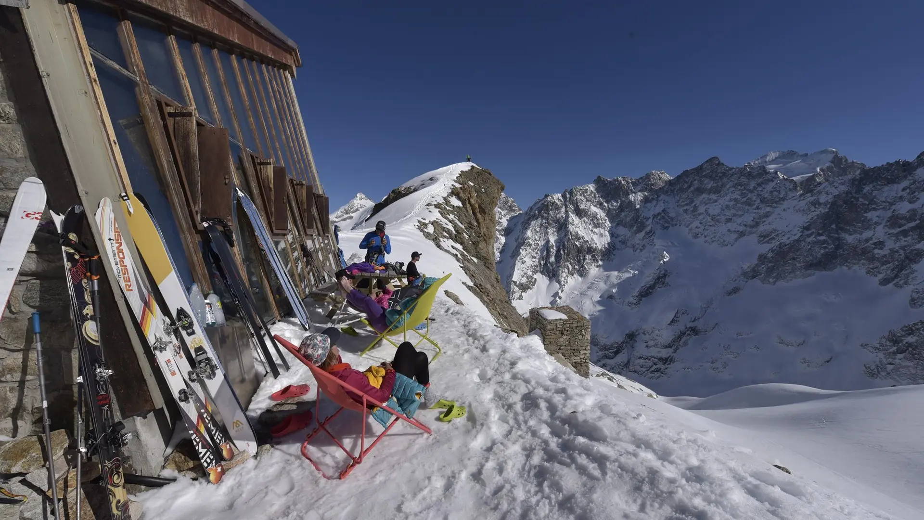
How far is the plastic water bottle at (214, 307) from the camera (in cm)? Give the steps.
Edge pixels: (211, 291), (223, 326)
True size: about 41.1 cm
Size in pixels = sqrt((223 - 211)^2 + (326 - 291)^2) = 37 px
Focal length: about 380 px
Distance from the camera = focal length * true size / size in pixels = 380 * 41.1 / 37 = 422.1 cm
